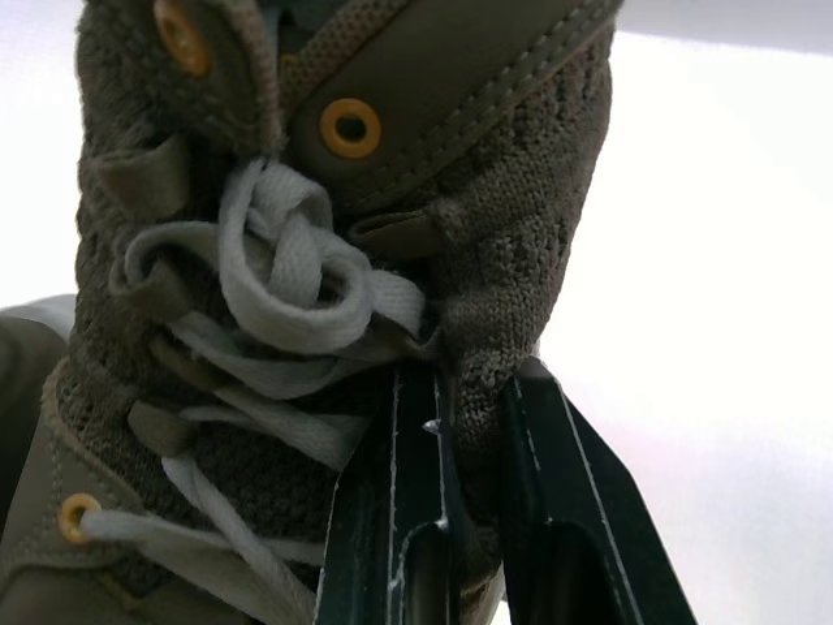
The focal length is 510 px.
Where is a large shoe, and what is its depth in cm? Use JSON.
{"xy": [262, 136], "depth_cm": 6.5}
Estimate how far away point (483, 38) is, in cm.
6.2
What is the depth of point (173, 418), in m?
0.087
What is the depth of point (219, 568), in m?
0.092
